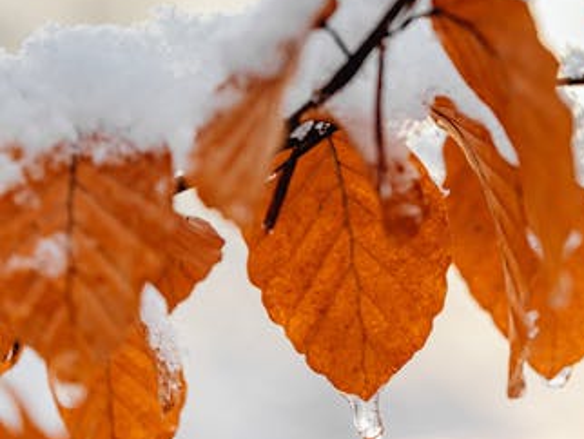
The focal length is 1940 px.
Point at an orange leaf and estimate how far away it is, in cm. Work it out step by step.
Location: (490, 231)
Opposite edges: (450, 100), (519, 394)
Size in pixels = sqrt((519 - 450)**2 + (394 - 100)**2) = 302 px
Real size ~ 7.5 cm
Distance from the camera = focal length * real size / size in pixels = 1940 * 7.5 / 302 = 48.2 cm
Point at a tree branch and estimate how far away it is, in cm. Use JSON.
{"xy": [389, 19], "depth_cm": 42.2}
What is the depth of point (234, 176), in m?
0.40
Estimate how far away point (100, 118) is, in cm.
44.1
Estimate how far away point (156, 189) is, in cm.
43.2
